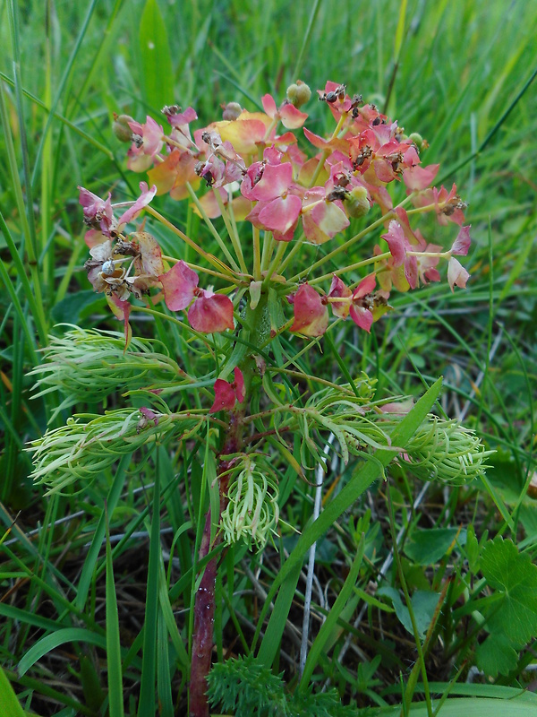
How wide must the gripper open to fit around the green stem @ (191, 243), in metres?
0.001 metres
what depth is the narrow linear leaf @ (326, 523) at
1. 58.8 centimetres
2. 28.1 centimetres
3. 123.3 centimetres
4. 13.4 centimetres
4
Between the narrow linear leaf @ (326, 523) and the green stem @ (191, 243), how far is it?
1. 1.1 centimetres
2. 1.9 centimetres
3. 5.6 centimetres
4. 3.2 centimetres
3
